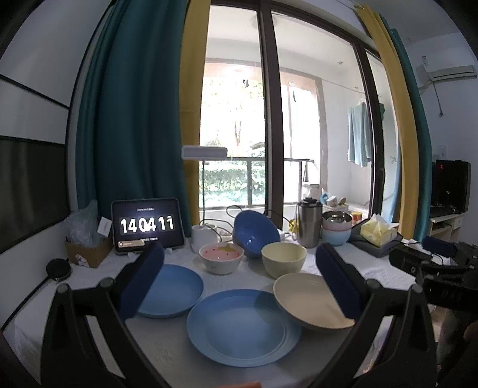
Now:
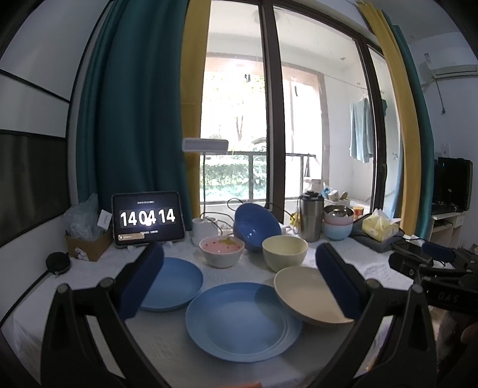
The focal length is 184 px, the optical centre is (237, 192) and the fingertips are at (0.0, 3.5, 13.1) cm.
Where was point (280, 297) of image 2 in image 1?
[279, 303]
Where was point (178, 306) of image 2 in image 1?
[179, 313]
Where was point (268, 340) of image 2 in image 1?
[267, 346]
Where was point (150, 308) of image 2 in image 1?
[152, 314]
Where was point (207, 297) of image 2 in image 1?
[207, 303]
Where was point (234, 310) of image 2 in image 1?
[234, 316]
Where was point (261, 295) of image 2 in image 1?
[261, 301]
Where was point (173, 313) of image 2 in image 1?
[174, 319]
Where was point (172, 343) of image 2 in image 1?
[173, 348]
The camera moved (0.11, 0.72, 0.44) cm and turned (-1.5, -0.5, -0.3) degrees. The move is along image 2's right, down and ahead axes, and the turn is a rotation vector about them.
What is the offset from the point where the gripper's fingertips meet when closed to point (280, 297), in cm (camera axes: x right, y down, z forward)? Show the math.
Same point in image 1: (279, 303)
Lens distortion: too large to triangulate
Depth: about 24.8 cm
Right of the camera: about 6.7 cm
Down from the camera: about 16.5 cm
From the fingertips = (right, down, depth) - fingertips = (6.7, 16.5, 24.8) - (0.0, 3.5, 13.1) = (6.7, 13.0, 11.7) cm
Between the fingers? no
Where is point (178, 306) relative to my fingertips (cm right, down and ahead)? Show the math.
Same point in image 1: (179, 313)
Lens distortion: too large to triangulate
Depth: about 27.0 cm
Right of the camera: about -10.7 cm
Down from the camera: about 20.5 cm
From the fingertips = (right, down, depth) - fingertips = (-10.7, 20.5, 27.0) - (0.0, 3.5, 13.1) = (-10.7, 17.0, 13.9) cm
Between the fingers? no
